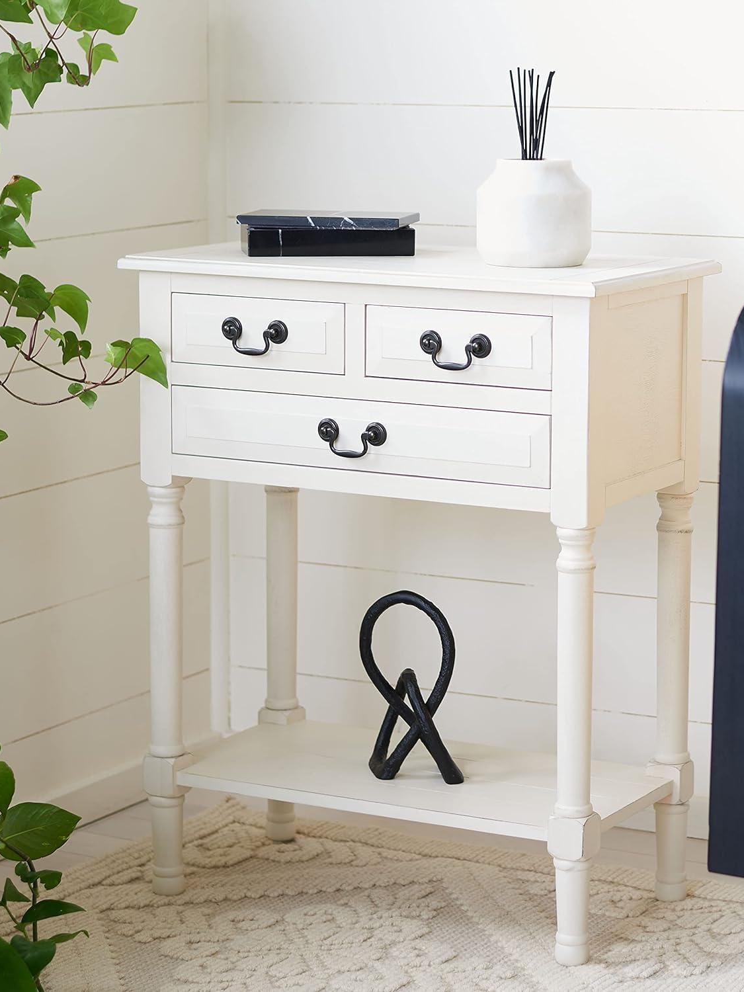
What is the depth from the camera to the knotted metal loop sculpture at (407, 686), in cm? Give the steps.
Edges: (382, 596), (395, 778)
Actual span across the view ≈ 21.0 cm
Span in pixels = √((395 - 382)² + (778 - 596)²) = 182 px
Focal length ≈ 3590 px
Depth = focal length × actual span / span in pixels = 3590 × 21.0 / 182 = 414.2 cm
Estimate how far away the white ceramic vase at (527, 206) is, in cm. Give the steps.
Edges: (475, 213), (591, 213)
Actual span across the view ≈ 12.8 cm
Span in pixels = 591 - 475 = 116 px
Depth = focal length × actual span / span in pixels = 3590 × 12.8 / 116 = 396.1 cm
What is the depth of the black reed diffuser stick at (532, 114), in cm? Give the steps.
Edges: (532, 69), (522, 160)
Actual span across the view ≈ 10.3 cm
Span in pixels = √((532 - 522)² + (160 - 69)²) = 92 px
Depth = focal length × actual span / span in pixels = 3590 × 10.3 / 92 = 401.9 cm
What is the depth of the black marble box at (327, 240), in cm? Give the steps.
Edges: (241, 241), (414, 241)
Actual span across the view ≈ 19.6 cm
Span in pixels = 414 - 241 = 173 px
Depth = focal length × actual span / span in pixels = 3590 × 19.6 / 173 = 406.7 cm
